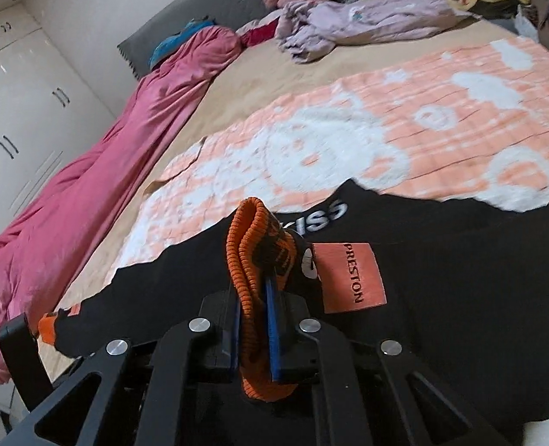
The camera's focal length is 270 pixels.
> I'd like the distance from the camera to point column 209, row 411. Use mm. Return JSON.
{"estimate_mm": 188}
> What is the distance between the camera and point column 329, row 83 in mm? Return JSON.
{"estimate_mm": 496}
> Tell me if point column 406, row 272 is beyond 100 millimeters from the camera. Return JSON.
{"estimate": true}
